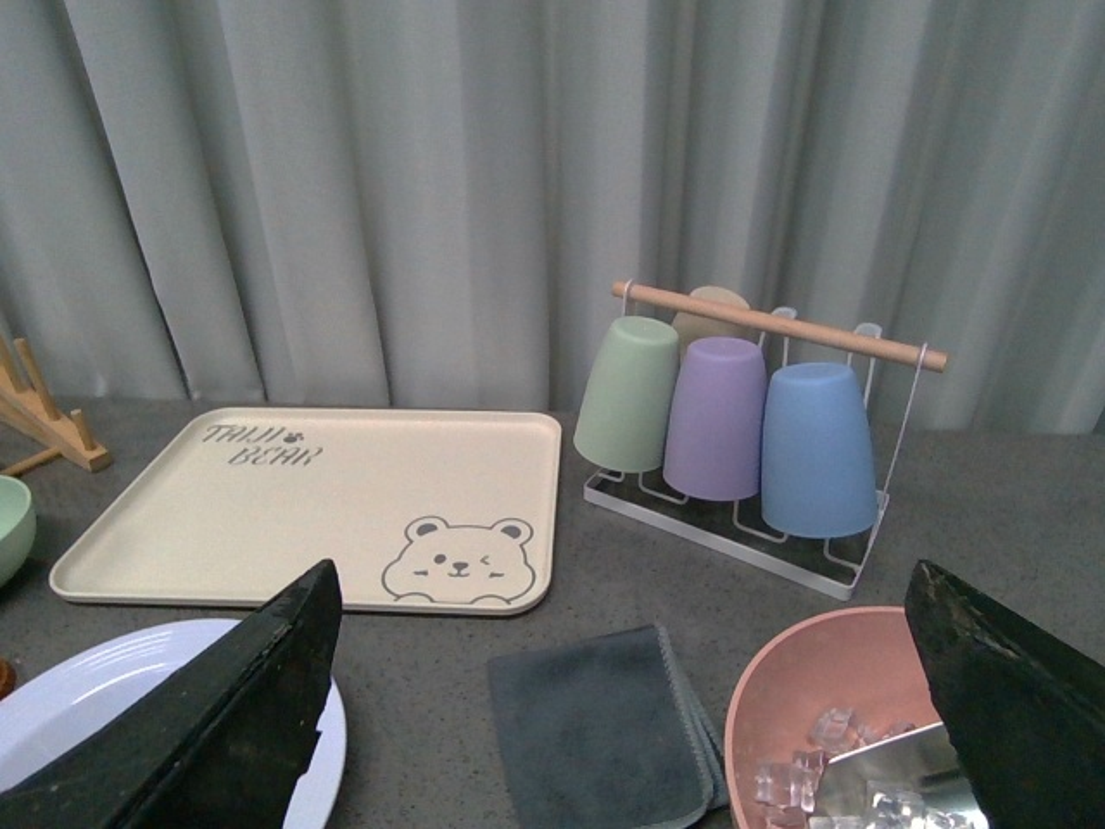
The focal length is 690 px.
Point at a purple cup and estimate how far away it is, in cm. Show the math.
Pixel: (712, 453)
Endpoints: (709, 500), (721, 338)
Apparent size = √((721 − 709)² + (500 − 338)²) = 162 px
True size ≈ 11.8 cm
Depth = focal length × true size / apparent size = 690 × 11.8 / 162 = 50.3 cm
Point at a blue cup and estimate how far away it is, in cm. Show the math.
Pixel: (819, 493)
Endpoints: (820, 363), (820, 537)
Apparent size = 537 − 363 = 174 px
True size ≈ 11.7 cm
Depth = focal length × true size / apparent size = 690 × 11.7 / 174 = 46.4 cm
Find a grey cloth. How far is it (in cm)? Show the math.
Pixel: (608, 738)
Endpoints: (503, 760), (706, 718)
Apparent size = √((706 − 503)² + (760 − 718)²) = 207 px
True size ≈ 12.1 cm
Depth = focal length × true size / apparent size = 690 × 12.1 / 207 = 40.3 cm
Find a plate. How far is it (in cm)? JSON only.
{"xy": [66, 703], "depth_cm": 40.4}
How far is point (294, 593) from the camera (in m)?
0.089
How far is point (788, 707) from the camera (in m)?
0.360
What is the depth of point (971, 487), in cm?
62.4
